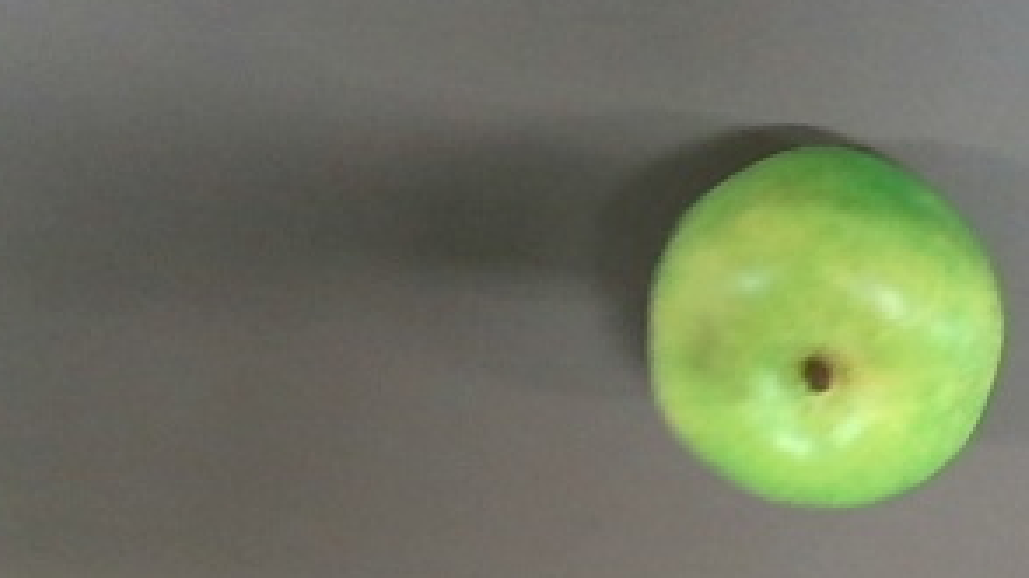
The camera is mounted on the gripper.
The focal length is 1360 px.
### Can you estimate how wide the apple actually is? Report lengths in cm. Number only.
8.1

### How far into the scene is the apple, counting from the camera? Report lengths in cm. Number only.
29.5

